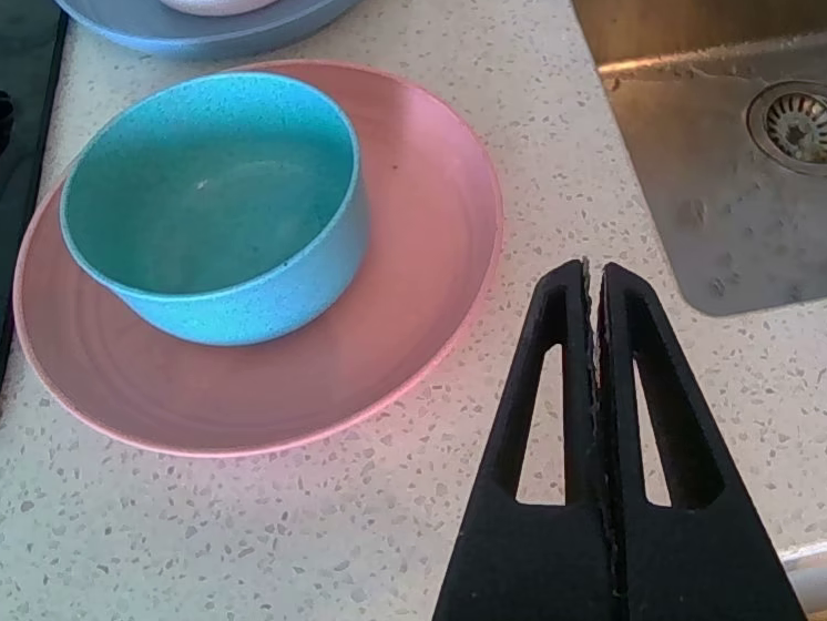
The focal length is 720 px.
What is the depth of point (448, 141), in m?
0.34
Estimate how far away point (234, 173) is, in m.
0.33
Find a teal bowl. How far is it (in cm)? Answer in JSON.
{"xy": [215, 214], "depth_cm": 32.8}
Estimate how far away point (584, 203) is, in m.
0.34
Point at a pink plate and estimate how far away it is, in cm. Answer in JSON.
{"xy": [181, 397], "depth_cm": 29.3}
